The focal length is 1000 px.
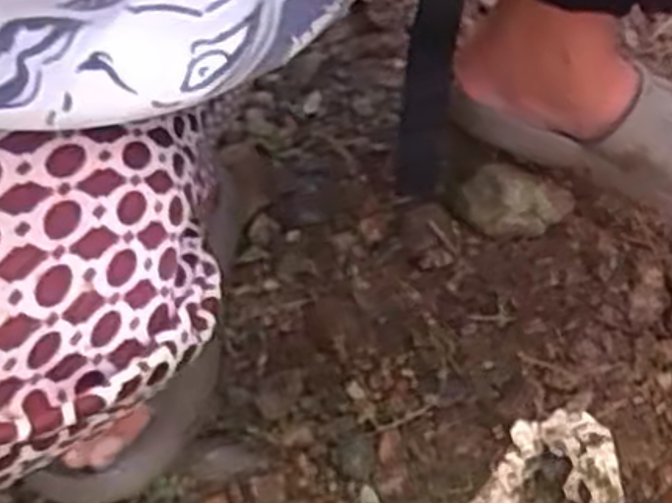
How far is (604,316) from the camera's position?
59.4 cm

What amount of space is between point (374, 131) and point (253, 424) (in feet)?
0.819

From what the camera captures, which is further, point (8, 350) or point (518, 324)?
point (518, 324)

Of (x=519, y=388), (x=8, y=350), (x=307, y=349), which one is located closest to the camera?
(x=8, y=350)

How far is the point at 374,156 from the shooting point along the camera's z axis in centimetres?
72.5

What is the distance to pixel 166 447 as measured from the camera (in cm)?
57.1

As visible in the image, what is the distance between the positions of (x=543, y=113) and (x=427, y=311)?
0.503ft

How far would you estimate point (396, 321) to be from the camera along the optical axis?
2.050 feet

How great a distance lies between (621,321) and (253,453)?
23.1 cm

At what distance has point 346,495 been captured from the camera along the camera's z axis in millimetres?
556

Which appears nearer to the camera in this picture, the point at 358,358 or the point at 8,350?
the point at 8,350

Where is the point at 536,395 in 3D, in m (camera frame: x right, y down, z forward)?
(0.115, 0.083, 0.560)

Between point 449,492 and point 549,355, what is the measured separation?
0.340 feet

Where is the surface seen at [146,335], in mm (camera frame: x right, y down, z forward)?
(-53, 25, 298)

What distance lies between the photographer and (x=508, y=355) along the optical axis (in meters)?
0.584

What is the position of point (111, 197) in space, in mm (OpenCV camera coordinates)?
(-59, -14, 288)

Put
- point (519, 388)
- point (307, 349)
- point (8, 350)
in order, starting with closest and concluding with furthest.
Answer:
point (8, 350)
point (519, 388)
point (307, 349)

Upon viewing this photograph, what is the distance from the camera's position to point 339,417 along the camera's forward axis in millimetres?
584

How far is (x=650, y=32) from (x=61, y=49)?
0.603m

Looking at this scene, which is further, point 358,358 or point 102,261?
point 358,358

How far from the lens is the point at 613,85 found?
0.614 metres

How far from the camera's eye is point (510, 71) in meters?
0.652

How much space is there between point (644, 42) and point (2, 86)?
614 millimetres
